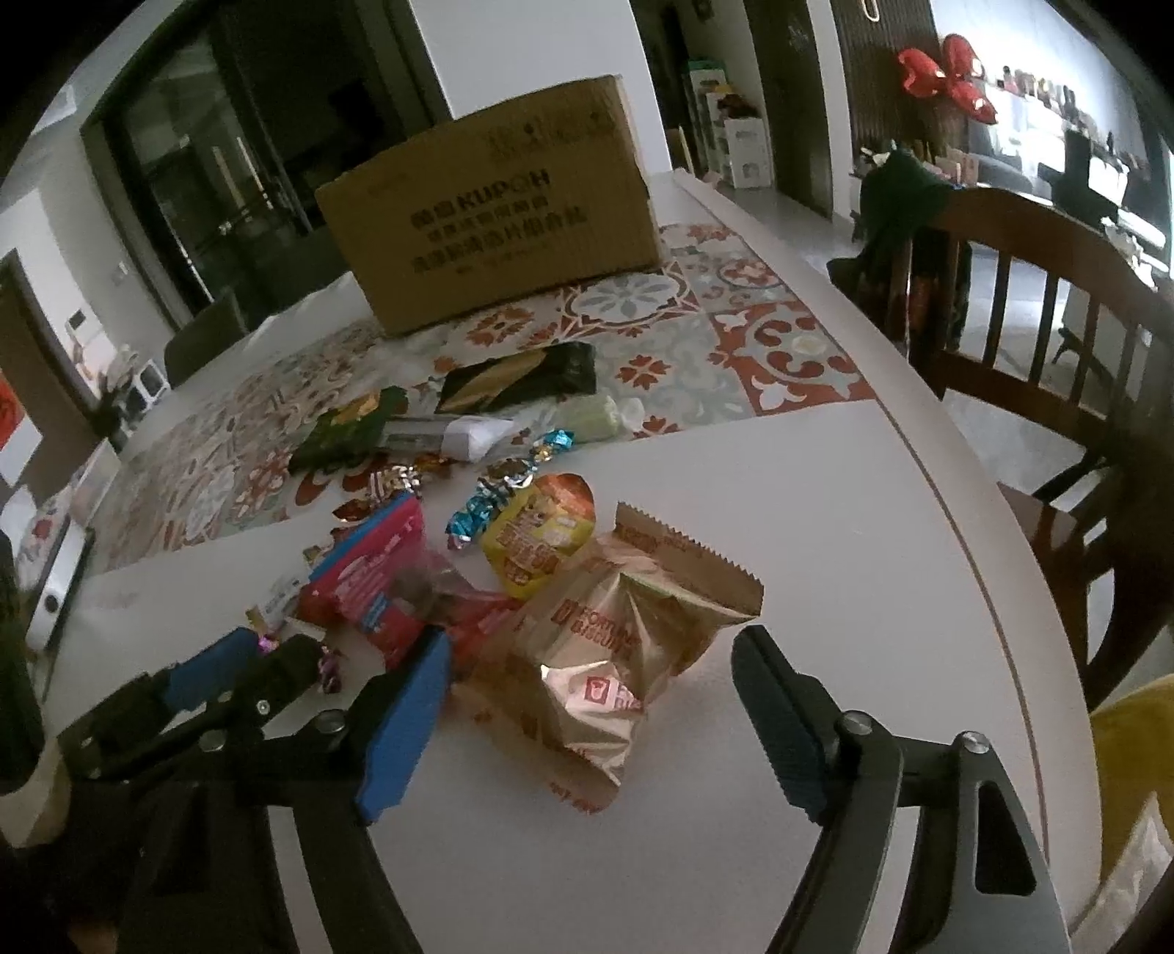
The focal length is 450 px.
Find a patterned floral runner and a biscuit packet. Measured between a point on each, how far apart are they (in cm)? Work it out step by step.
Patterned floral runner: at (706, 339), depth ≈ 22.9 cm
Biscuit packet: at (560, 687), depth ≈ 9.7 cm
Offset in the image plane ≈ 14.8 cm
Depth offset = 22.9 - 9.7 = 13.2 cm
Straight-line distance = √(offset in the image plane² + depth offset²) = √(14.8² + 13.2²) = 19.8 cm
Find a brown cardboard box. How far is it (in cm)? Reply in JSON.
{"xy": [519, 197], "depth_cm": 24.9}
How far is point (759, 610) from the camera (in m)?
0.10
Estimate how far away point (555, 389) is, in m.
0.22
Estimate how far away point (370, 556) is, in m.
0.16
